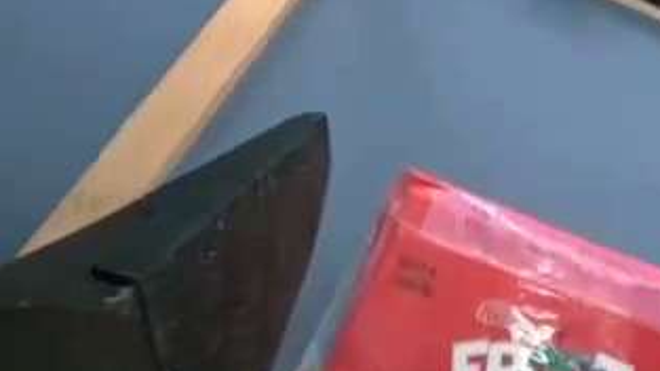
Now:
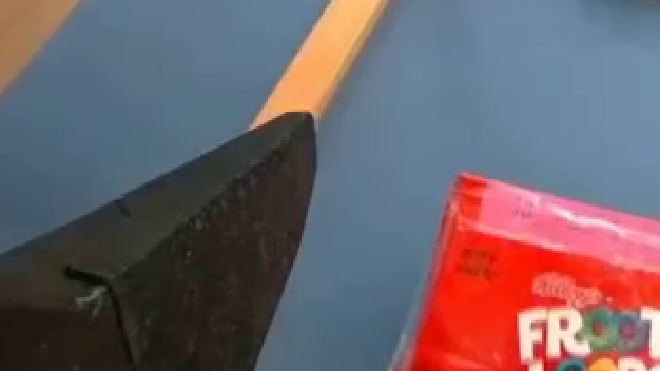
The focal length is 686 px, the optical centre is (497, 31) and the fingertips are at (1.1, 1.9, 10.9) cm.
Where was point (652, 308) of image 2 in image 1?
[609, 355]
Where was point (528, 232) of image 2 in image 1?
[478, 248]
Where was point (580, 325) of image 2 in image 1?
[526, 364]
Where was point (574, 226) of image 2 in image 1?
[531, 248]
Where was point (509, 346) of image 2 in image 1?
out of view
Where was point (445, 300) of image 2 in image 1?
[372, 314]
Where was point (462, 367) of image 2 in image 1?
out of view
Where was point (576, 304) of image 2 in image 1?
[524, 339]
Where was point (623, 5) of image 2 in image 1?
[574, 1]
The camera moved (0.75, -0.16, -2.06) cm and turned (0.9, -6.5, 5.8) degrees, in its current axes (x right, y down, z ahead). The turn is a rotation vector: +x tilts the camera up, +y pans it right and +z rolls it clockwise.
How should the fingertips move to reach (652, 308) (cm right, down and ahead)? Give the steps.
In image 1: (609, 355)
Lens distortion: small
Corrected for the turn = (609, 355) rotated by (-0.9, 6.5, -5.8) degrees = (726, 360)
Disparity in x = 726 - 652 = 74 px
Pixels from centre = 726 - 497 = 229 px
Depth = (focal length × move right - pixels from centre × move ahead) / disparity = (686 × 0.75 - 229 × (-2.06)) / 74 = (514.5 - (-471.74)) / 74 = 986.24 / 74 = 13.3 cm
Right of the camera = (x - centre x) × depth / focal length = (652 - 497) × 13.3 / 686 = 3.0 cm
Down from the camera = (y - centre y) × depth / focal length = (308 - 31) × 13.3 / 686 = 5.4 cm
Offset = (right, down, depth) - fingertips = (3.0, 5.4, 13.3) - (1.1, 1.9, 10.9) = (1.9, 3.5, 2.4) cm
Between the fingers? no
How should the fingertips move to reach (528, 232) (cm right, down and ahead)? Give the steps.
In image 1: (478, 248)
Lens distortion: small
Corrected for the turn = (478, 248) rotated by (-0.9, 6.5, -5.8) degrees = (579, 258)
Disparity in x = 579 - 528 = 51 px
Pixels from centre = 579 - 497 = 82 px
Depth = (focal length × move right - pixels from centre × move ahead) / disparity = (686 × 0.75 - 82 × (-2.06)) / 51 = (514.5 - (-168.92)) / 51 = 683.42 / 51 = 13.4 cm
Right of the camera = (x - centre x) × depth / focal length = (528 - 497) × 13.4 / 686 = 0.6 cm
Down from the camera = (y - centre y) × depth / focal length = (232 - 31) × 13.4 / 686 = 3.9 cm
Offset = (right, down, depth) - fingertips = (0.6, 3.9, 13.4) - (1.1, 1.9, 10.9) = (-0.5, 2.0, 2.5) cm
Between the fingers? no
